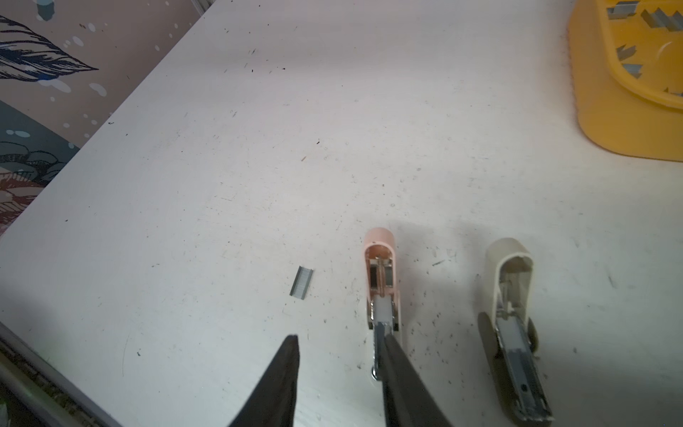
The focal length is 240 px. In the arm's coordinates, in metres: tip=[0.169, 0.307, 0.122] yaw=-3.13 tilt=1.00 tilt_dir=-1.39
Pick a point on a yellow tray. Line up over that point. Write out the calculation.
Yellow tray: at (624, 36)
Where the gripper would land: (374, 348)
Gap right in the image ≈ 0.306 m
Gap up in the image ≈ 0.288 m
Image right, in the arm's axes = (cos(yaw), sin(yaw)) = (cos(-3.13), sin(-3.13)) = (-1.000, -0.012)
Image up, in the arm's axes = (-sin(yaw), cos(yaw)) = (0.012, -1.000)
Move = gap right × image right + gap up × image up = 0.306 × (-1.000, -0.012) + 0.288 × (0.012, -1.000) = (-0.303, -0.292) m
Goal = tip + move = (0.169, 0.307) + (-0.303, -0.292) = (-0.134, 0.015) m
Distance to move = √((-0.303)² + (-0.292)²) = 0.421 m
Already lined up (within 0.02 m)? 0.421 ≥ 0.02, so no
